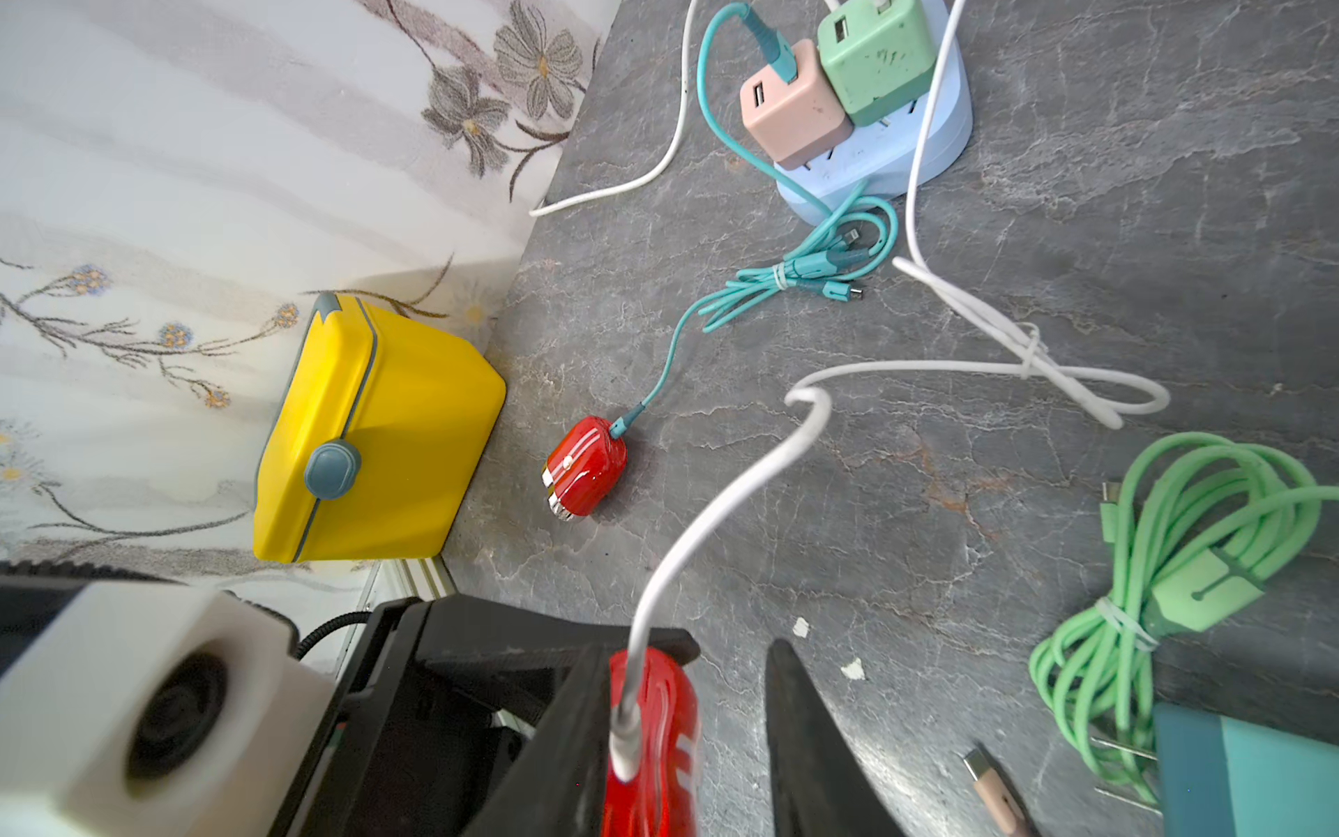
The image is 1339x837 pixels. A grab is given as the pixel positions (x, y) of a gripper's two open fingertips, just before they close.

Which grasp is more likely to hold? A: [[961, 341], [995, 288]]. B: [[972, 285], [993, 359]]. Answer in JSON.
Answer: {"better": "A", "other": "blocked"}

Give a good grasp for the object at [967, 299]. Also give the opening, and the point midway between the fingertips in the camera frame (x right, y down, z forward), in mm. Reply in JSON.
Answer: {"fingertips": [[960, 345], [996, 285]], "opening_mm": 28, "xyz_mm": [133, -37, 209]}

